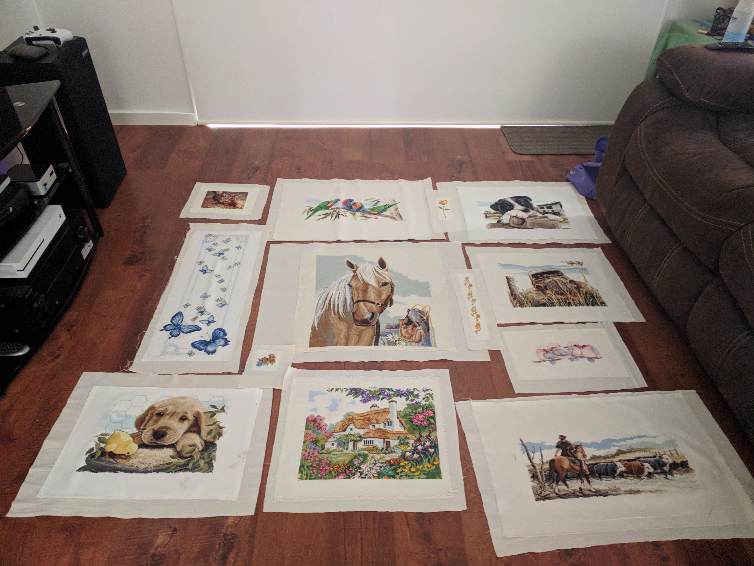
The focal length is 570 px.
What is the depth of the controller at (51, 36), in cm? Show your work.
Edges: (25, 33), (72, 39)
Real span ≈ 17.5 cm
Apparent span = √((72 − 25)² + (39 − 33)²) = 47 px
Distance from the camera = focal length × real span ÷ apparent span = 570 × 17.5 ÷ 47 = 212.2 cm
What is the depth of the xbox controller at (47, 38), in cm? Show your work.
Edges: (24, 34), (72, 39)
Real span ≈ 17.4 cm
Apparent span = √((72 − 24)² + (39 − 34)²) = 48 px
Distance from the camera = focal length × real span ÷ apparent span = 570 × 17.4 ÷ 48 = 206.6 cm
